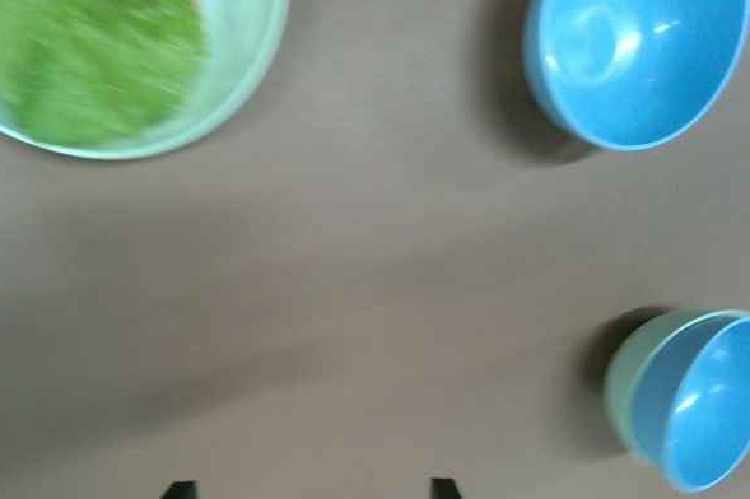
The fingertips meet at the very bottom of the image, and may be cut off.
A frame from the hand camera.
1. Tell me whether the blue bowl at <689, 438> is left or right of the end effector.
right
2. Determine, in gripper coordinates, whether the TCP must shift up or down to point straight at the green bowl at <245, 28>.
up
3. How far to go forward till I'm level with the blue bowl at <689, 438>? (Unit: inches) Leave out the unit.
9.1
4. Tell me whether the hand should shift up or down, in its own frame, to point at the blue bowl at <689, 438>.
down
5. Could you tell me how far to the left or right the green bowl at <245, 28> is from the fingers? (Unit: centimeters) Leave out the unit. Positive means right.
-4.6
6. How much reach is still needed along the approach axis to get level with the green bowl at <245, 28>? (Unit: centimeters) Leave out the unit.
12.6
